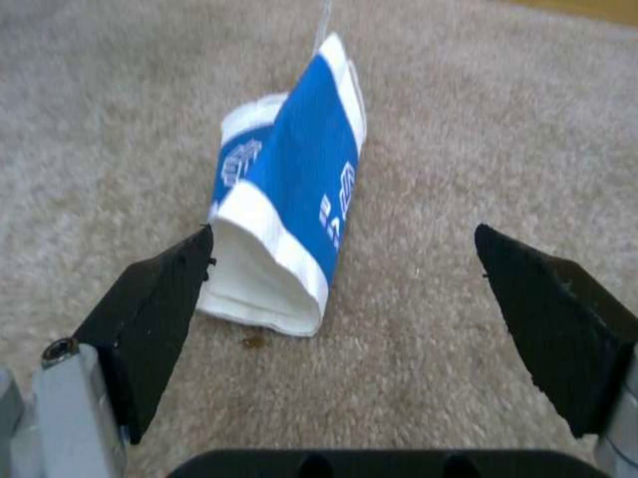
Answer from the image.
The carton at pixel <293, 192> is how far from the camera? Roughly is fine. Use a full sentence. The carton at pixel <293, 192> has a depth from the camera of 17 centimeters.
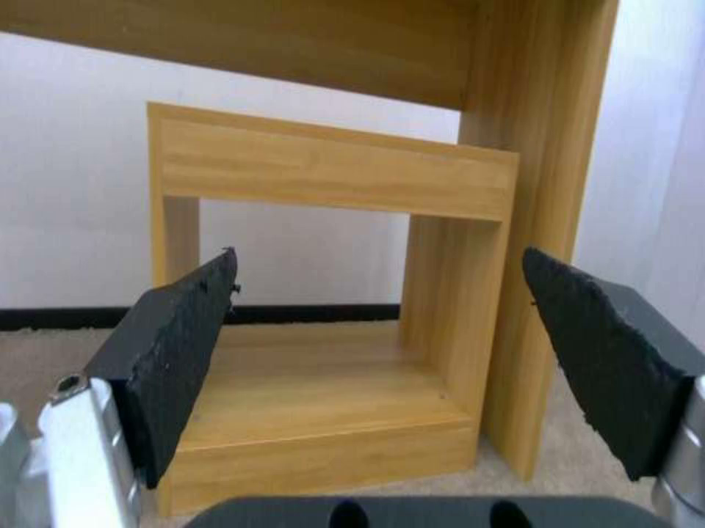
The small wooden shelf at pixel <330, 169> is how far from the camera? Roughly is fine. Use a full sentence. The small wooden shelf at pixel <330, 169> has a depth from the camera of 53 centimeters.
